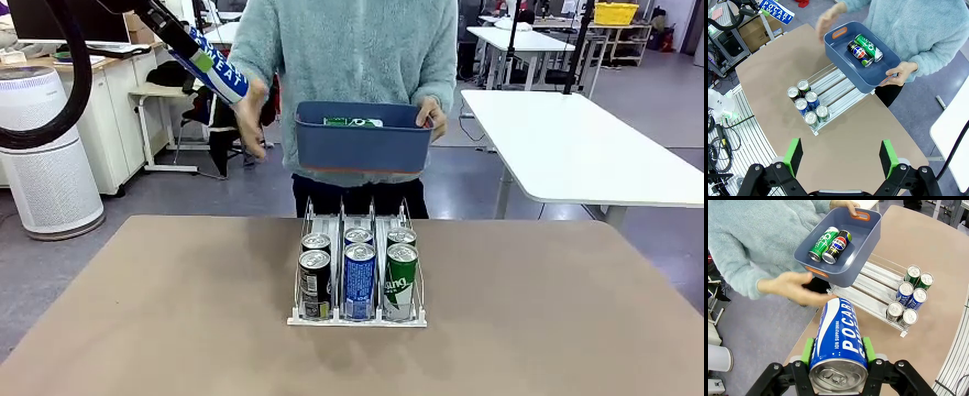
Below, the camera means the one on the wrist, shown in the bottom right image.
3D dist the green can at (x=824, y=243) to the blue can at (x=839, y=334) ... 43 cm.
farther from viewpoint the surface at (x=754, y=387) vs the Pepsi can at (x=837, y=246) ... The Pepsi can at (x=837, y=246).
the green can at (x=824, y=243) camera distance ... 49 cm.
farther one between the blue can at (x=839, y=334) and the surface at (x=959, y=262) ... The surface at (x=959, y=262).
